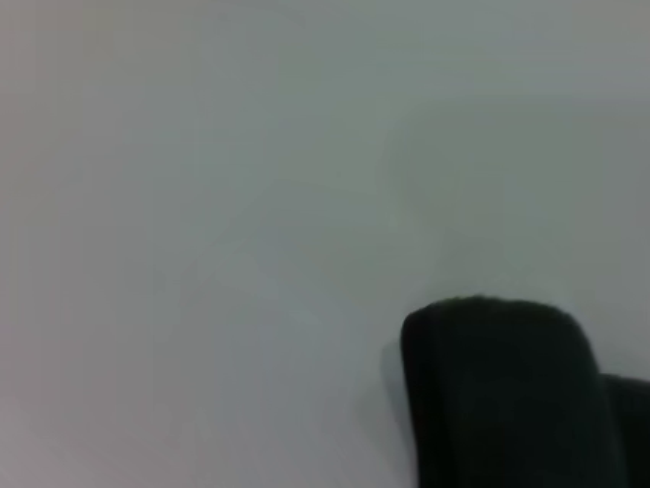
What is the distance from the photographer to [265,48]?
30.5cm

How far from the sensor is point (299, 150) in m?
0.281

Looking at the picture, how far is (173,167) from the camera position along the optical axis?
28.0 cm

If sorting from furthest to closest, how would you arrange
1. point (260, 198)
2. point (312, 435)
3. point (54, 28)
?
1. point (54, 28)
2. point (260, 198)
3. point (312, 435)

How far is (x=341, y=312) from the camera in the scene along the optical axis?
25.0 cm

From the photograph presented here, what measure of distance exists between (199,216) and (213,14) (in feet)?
0.271

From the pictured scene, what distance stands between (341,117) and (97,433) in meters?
0.117

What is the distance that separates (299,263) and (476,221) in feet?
0.170

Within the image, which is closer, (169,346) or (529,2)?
(169,346)

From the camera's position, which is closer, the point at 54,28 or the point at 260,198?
the point at 260,198

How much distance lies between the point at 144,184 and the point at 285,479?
100 mm

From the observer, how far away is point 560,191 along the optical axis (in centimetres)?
26.7

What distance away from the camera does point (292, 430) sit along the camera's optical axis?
0.233m

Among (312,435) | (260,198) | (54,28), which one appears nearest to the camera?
(312,435)

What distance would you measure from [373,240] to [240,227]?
0.038m

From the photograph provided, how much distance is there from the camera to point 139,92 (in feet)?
0.975

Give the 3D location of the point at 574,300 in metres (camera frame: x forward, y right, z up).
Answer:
(0.247, 0.066, -0.015)

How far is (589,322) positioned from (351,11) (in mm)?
135

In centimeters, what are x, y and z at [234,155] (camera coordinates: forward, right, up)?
(28.1, -2.7, 2.7)

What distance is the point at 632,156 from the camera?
271 mm

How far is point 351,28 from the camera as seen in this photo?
0.307 m

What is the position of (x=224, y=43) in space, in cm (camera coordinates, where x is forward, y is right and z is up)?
(30.7, -3.3, 6.6)
